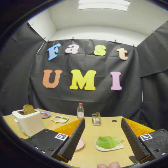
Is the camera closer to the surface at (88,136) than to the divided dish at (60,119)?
Yes
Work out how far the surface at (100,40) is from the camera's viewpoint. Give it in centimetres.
Roughly 114.3 centimetres
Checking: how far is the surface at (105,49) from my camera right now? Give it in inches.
Roughly 43.6 inches
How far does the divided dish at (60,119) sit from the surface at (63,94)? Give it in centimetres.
Roughly 42.9 centimetres
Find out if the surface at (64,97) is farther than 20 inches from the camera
Yes
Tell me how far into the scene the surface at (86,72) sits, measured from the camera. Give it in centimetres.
Roughly 106.6 centimetres
